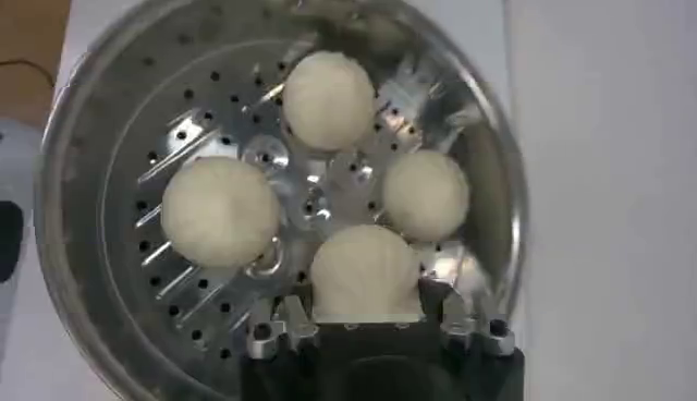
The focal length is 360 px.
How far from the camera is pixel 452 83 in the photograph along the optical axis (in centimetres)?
27.3

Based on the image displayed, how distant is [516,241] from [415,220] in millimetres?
73

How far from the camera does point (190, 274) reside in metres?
0.242

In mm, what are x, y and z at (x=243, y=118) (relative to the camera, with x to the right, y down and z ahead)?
(-83, -68, 274)

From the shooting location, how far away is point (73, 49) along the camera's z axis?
38.4 centimetres

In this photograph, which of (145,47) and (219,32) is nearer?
(145,47)

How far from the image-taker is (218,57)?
0.274m

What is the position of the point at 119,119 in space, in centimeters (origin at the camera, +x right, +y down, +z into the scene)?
(-15.4, -5.7, 23.3)

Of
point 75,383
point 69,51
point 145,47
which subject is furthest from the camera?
point 69,51

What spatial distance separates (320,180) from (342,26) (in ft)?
0.396

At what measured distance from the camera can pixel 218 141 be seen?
0.265 metres

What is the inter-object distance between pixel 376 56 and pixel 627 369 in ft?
1.500

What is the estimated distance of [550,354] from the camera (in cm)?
47.0

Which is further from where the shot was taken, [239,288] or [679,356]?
[679,356]

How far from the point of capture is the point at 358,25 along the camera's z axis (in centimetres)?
27.1

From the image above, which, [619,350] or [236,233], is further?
[619,350]

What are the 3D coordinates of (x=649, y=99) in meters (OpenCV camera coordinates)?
(0.372, -0.132, 0.437)

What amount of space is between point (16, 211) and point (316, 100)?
2.703ft

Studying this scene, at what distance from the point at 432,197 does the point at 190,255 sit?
172 millimetres

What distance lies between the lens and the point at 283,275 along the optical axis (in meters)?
0.263

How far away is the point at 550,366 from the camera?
468 millimetres

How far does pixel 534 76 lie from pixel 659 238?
0.277 metres

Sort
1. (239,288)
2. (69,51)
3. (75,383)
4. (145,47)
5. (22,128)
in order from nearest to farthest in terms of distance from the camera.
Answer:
(145,47), (239,288), (75,383), (69,51), (22,128)
